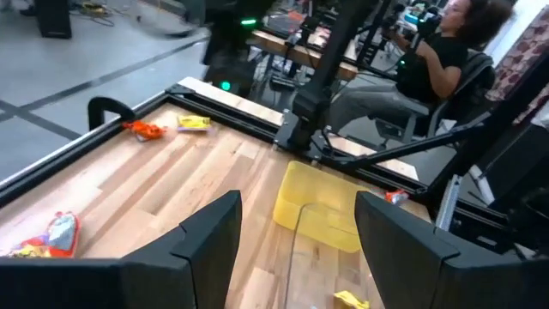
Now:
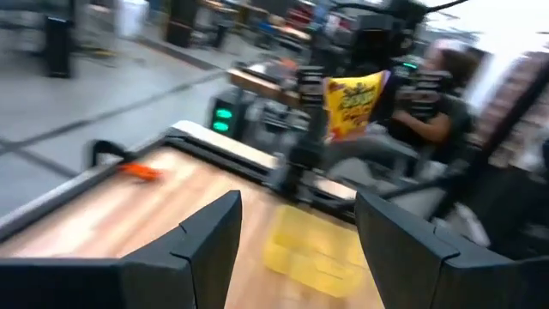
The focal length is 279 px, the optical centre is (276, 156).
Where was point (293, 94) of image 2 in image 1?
[302, 49]
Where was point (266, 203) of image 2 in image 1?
[274, 160]
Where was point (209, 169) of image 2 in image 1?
[215, 126]
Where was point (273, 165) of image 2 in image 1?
[280, 121]
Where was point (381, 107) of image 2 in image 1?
moved
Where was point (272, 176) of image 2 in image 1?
[279, 133]
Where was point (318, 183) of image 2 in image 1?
[328, 140]
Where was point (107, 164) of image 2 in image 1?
[111, 123]
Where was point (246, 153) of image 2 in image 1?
[252, 109]
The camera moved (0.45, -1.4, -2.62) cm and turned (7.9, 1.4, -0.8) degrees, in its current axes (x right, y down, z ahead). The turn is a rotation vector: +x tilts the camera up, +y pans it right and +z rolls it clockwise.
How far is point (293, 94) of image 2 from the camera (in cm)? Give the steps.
In image 1: (302, 49)
Lens distortion: small
Without the rotation = (302, 49) rotated by (-7.9, -1.4, 0.8) degrees = (295, 92)
Shift in x = 295 − 293 = 2 px, too small to triangulate
Depth by eye ≈ 175.3 cm
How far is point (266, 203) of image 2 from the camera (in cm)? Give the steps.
In image 1: (274, 160)
Lens distortion: small
Without the rotation = (274, 160) rotated by (-7.9, -1.4, 0.8) degrees = (267, 199)
Shift in y = 199 − 203 = -4 px, too small to triangulate
Depth by eye ≈ 69.8 cm
